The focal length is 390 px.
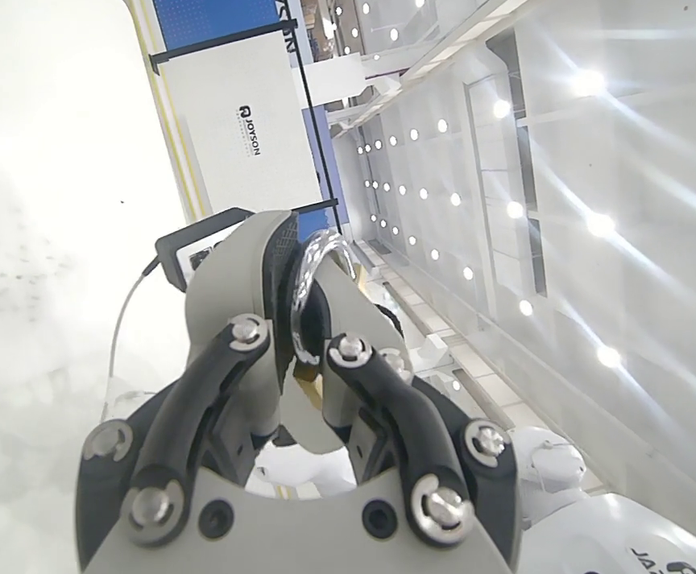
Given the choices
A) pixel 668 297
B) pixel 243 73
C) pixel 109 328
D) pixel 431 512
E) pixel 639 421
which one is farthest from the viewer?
pixel 639 421

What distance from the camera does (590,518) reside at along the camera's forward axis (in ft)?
1.573

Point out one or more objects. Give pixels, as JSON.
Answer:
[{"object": "silver shackle", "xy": [302, 291]}]

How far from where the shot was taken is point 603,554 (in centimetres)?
42.8

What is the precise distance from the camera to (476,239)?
25.396 ft

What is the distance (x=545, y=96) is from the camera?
6265mm

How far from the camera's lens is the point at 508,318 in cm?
784.7

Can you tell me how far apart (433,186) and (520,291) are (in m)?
2.722

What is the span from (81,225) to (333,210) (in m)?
2.839

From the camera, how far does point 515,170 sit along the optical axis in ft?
22.237

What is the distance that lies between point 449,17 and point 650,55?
3102 millimetres

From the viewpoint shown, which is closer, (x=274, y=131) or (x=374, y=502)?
(x=374, y=502)

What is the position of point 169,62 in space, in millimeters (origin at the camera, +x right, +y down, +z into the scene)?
(-1336, -1691, 2617)

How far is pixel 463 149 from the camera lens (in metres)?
7.269

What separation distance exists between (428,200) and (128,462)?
8859mm

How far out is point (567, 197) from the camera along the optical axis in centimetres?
644.9

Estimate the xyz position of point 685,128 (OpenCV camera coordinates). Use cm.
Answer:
(424.6, -197.3, 485.0)
